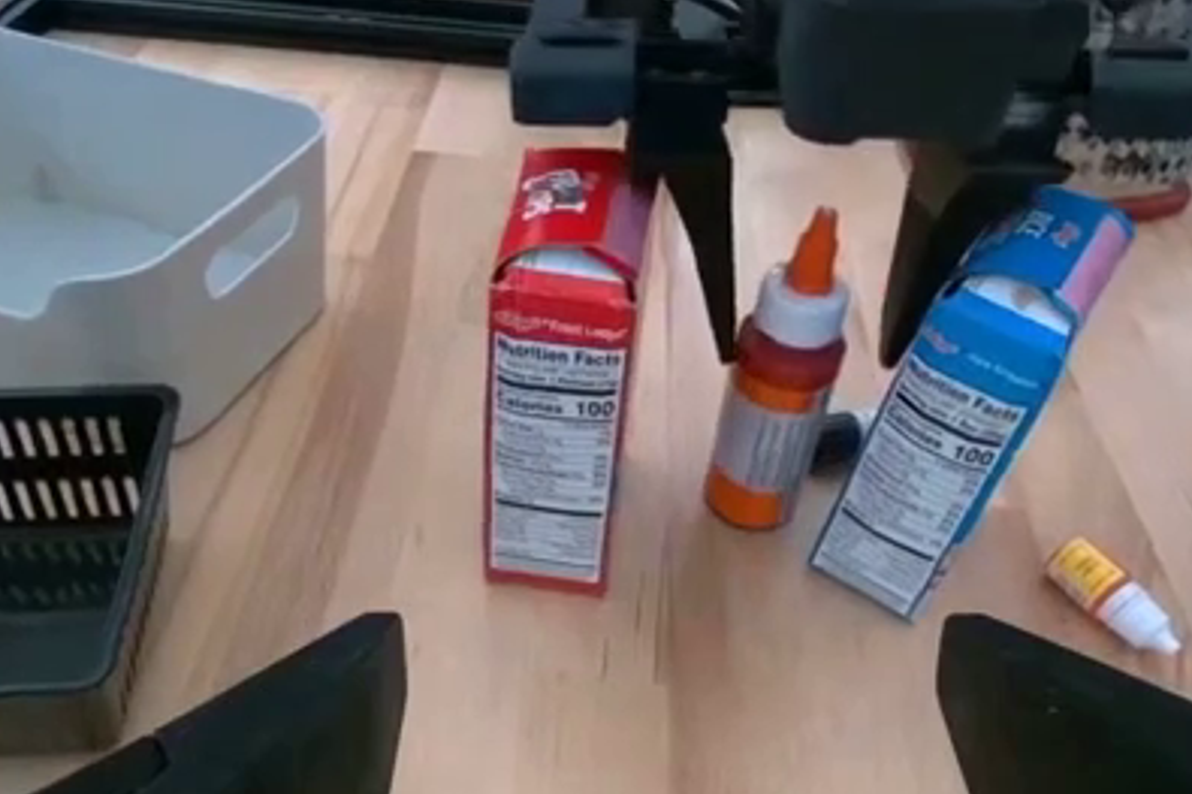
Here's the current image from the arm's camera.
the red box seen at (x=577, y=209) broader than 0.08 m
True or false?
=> false
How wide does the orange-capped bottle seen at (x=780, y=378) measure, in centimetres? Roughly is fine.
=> 3 cm
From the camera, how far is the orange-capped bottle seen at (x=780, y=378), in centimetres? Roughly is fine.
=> 31 cm
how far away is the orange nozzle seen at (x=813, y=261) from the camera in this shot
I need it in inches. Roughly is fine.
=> 11 in
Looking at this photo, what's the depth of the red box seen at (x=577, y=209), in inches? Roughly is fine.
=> 10 in
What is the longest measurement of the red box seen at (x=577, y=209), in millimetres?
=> 136 mm
